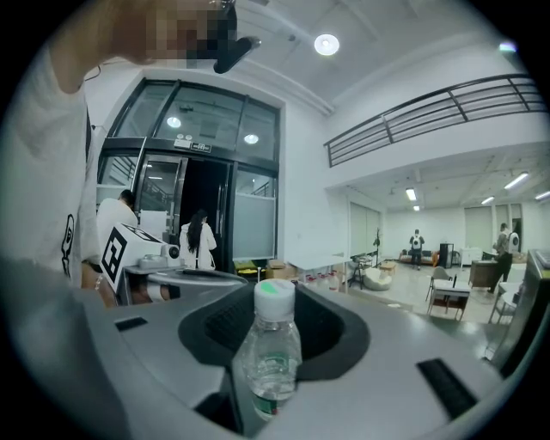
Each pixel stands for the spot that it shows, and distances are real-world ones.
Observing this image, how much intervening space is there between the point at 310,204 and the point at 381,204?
4.821m

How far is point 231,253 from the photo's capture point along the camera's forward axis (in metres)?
2.180

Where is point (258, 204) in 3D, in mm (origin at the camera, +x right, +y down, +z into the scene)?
(-378, -313, 2502)

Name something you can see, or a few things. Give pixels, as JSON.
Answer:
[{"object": "clear bottle", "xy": [271, 357]}]

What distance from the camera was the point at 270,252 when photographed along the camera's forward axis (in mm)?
2593

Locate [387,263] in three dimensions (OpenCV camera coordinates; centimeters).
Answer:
(392.7, 152.6, 367.1)

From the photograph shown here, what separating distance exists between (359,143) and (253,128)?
7.913 ft

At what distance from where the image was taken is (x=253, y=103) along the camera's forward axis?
8.343 ft

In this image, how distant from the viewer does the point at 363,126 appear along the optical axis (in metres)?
2.213

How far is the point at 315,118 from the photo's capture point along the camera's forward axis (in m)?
3.076

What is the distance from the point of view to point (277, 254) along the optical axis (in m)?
2.581

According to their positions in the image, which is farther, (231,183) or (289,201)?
(289,201)

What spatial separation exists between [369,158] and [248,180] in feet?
8.025

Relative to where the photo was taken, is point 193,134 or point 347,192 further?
point 347,192

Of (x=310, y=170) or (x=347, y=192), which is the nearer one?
(x=310, y=170)

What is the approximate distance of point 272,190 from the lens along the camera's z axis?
108.45 inches

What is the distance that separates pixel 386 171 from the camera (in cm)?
181.1

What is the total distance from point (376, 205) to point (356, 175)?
3.843m
